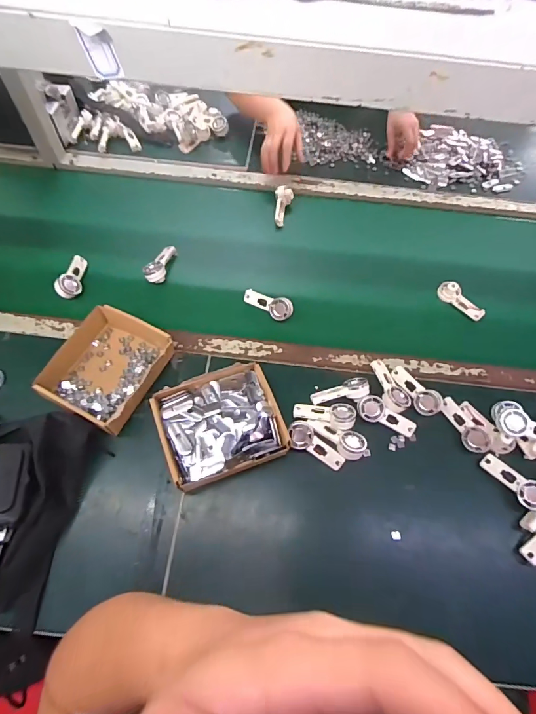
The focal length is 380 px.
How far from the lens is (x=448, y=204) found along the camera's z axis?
2.722ft

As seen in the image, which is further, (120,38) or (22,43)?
(22,43)

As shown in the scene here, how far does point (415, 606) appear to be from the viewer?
0.492m

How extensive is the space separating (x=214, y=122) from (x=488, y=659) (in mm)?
1104

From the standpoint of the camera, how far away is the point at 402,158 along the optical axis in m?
0.894

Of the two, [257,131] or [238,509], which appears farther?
[257,131]

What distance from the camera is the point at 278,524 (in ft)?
1.695

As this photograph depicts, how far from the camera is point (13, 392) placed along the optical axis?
23.11 inches

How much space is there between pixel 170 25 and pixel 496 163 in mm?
891

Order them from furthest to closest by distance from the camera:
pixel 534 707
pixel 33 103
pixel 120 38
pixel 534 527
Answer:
pixel 534 707, pixel 33 103, pixel 534 527, pixel 120 38

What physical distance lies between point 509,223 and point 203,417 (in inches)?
29.83

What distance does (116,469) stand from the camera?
1.815ft

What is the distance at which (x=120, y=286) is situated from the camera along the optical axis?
2.306 feet

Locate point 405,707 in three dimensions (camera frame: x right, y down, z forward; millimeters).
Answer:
(43, 110, 118)

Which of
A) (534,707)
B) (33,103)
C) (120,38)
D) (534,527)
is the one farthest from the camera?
(534,707)

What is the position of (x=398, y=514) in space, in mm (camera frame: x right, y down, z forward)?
(186, 226, 537)

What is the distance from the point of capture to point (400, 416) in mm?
584

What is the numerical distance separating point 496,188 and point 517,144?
0.695 feet

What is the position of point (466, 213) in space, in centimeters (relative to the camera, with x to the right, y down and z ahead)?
(43.1, -31.2, 81.3)

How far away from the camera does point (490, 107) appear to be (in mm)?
308

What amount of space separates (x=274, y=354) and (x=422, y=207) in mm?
499

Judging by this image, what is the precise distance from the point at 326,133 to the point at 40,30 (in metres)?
0.742

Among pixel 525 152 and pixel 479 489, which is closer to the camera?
pixel 479 489
